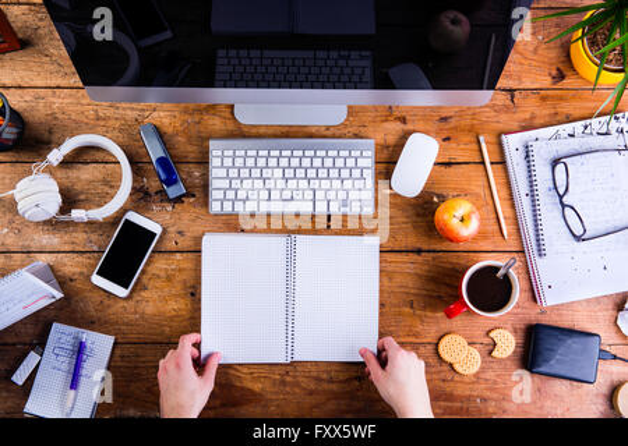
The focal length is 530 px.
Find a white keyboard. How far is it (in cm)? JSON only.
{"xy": [292, 176], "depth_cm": 89.1}
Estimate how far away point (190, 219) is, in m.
0.905
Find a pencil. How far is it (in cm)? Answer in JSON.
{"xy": [493, 186], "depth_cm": 91.2}
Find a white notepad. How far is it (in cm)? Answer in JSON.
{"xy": [289, 297], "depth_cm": 89.0}
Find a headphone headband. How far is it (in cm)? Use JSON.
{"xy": [124, 174], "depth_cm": 88.2}
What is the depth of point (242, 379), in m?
0.886
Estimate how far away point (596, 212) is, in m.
0.898
